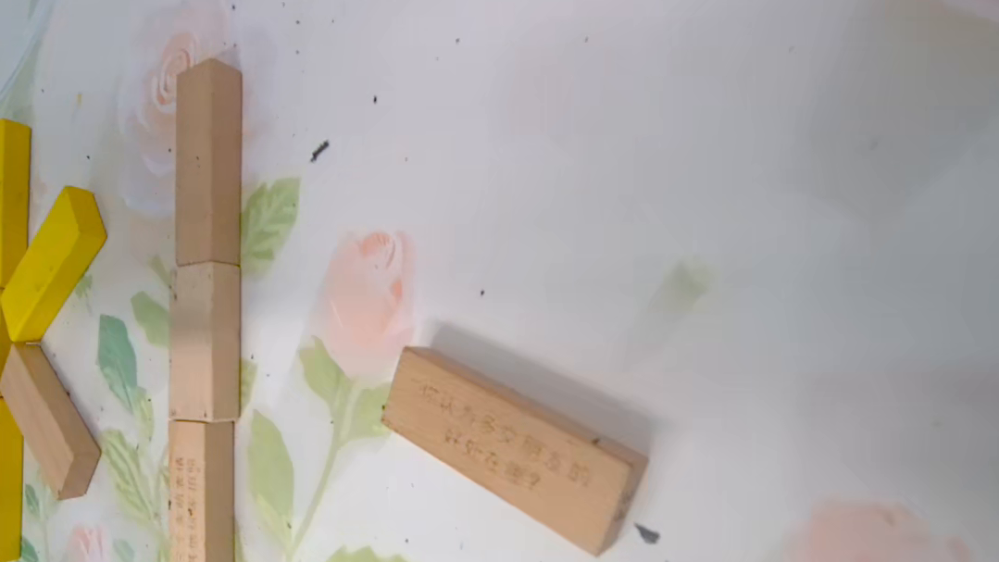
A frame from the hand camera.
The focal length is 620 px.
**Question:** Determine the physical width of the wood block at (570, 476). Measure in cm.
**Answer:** ~2.6 centimeters

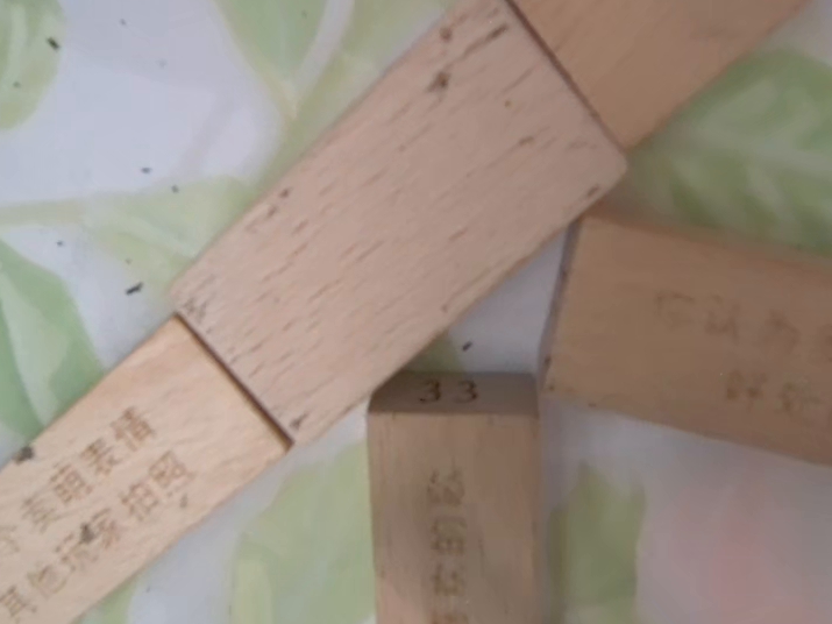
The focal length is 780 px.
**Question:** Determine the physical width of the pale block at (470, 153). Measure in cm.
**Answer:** ~3.0 centimeters

